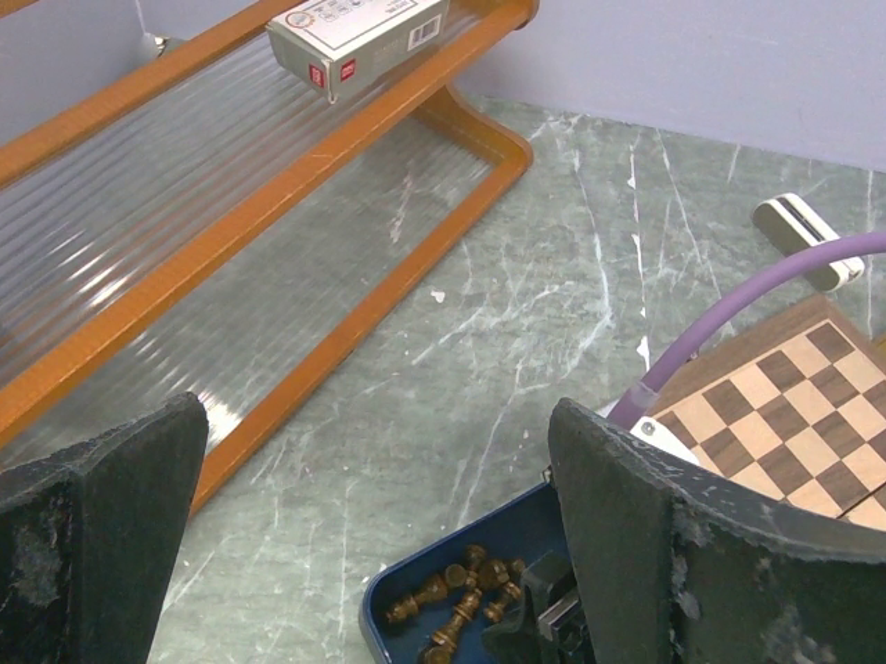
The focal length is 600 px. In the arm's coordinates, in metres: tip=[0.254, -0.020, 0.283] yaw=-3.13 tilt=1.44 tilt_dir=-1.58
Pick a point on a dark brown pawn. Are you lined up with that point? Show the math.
Dark brown pawn: at (432, 594)
Where the gripper would land if it went straight down: (339, 585)
Gap right in the picture ≈ 0.058 m
Gap up in the picture ≈ -0.007 m
Picture right, in the arm's axes = (cos(yaw), sin(yaw)) = (cos(-3.13), sin(-3.13)) = (-1.000, -0.012)
Picture up, in the arm's axes = (-sin(yaw), cos(yaw)) = (0.012, -1.000)
Move = gap right * picture right + gap up * picture up = 0.058 * (-1.000, -0.012) + (-0.007) * (0.012, -1.000) = (-0.058, 0.006) m
Target = tip + move = (0.254, -0.020) + (-0.058, 0.006) = (0.196, -0.014) m
Length of the move = sqrt((-0.058)^2 + 0.006^2) = 0.058 m
Lined up (within 0.02 m)? 0.058 >= 0.02, so no
